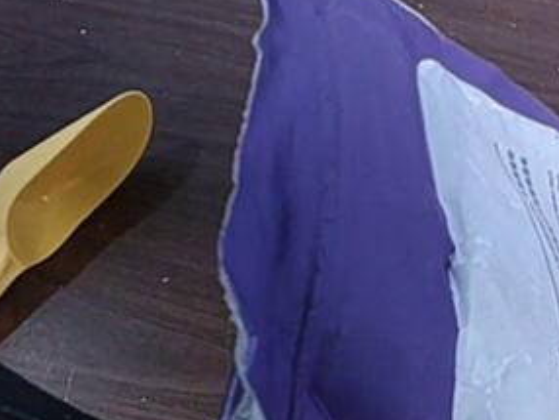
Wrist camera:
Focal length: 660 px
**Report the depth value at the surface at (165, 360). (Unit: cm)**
36.0 cm

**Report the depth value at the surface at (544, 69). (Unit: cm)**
43.2 cm

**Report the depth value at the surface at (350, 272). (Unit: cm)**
10.1 cm

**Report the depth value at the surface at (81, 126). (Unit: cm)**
36.3 cm

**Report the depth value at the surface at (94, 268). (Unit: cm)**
38.7 cm

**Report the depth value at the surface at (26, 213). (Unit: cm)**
36.0 cm

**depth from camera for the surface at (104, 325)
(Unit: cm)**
37.2 cm

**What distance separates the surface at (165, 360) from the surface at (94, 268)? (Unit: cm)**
7.3 cm

